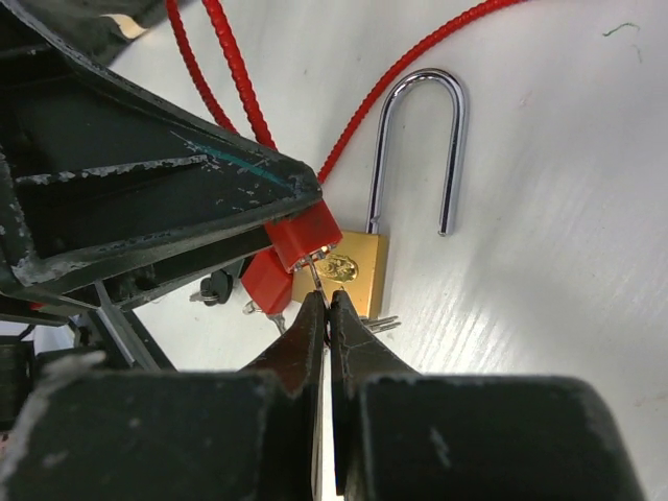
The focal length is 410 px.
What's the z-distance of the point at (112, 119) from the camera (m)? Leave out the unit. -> 0.115
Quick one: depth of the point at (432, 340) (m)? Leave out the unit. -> 0.195
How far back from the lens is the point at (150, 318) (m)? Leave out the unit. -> 0.399
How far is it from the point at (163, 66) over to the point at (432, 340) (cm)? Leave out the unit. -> 36.2
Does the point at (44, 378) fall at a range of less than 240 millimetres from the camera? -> nope
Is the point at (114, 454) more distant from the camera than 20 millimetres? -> yep
